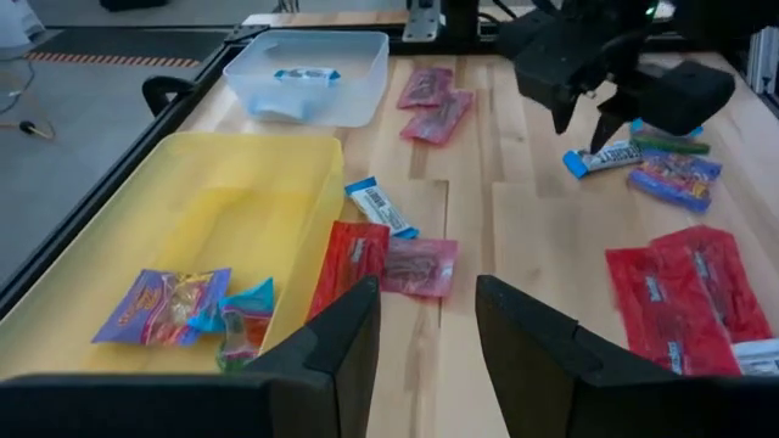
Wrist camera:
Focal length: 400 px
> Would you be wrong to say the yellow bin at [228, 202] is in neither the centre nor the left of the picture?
yes
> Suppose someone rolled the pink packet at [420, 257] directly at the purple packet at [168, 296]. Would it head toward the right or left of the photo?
left
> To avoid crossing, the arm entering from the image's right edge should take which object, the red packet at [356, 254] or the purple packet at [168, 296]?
the red packet
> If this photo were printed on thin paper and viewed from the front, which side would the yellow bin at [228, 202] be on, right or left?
left
